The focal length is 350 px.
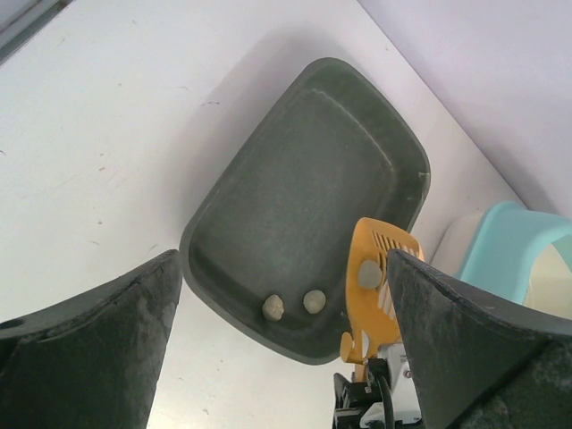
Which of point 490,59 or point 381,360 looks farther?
point 490,59

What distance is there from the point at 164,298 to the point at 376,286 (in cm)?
25.1

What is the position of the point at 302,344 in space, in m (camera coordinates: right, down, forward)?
(0.018, 0.165, 0.443)

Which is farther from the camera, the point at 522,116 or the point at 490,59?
the point at 522,116

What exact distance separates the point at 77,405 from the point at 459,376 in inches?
3.59

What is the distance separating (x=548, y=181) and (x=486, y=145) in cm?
13.5

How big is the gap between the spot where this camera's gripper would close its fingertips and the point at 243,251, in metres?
0.298

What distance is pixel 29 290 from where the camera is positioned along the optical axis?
13.33 inches

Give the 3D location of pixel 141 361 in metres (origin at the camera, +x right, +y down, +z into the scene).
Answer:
(-0.046, 0.046, 0.109)

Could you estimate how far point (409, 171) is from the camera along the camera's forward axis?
1.756 feet

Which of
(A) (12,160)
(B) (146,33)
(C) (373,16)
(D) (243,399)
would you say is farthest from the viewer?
(C) (373,16)

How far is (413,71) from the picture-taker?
1.971ft

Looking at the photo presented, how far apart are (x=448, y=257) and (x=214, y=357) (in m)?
0.384

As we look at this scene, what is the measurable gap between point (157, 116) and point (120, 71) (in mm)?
61

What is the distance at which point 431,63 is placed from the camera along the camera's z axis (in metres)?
0.582

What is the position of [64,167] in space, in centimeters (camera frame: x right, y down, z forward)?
(-23.2, -4.9, 35.6)

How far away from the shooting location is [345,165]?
520 millimetres

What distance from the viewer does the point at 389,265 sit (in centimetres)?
14.9

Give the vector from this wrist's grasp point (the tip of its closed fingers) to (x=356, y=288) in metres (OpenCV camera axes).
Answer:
(0.071, 0.056, 0.203)

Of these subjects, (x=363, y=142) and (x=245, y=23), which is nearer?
(x=245, y=23)

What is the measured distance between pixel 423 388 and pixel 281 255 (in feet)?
1.170

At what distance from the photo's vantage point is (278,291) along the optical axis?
46.1 centimetres

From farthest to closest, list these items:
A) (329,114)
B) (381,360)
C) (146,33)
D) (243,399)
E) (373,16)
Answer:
(373,16) → (329,114) → (243,399) → (146,33) → (381,360)

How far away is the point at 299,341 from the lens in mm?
449

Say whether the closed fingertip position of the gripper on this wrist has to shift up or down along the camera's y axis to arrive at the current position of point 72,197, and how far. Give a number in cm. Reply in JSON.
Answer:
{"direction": "up", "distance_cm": 3.7}

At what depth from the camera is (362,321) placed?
34.1cm

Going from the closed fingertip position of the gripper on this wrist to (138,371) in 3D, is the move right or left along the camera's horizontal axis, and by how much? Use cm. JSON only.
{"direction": "left", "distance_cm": 4.4}
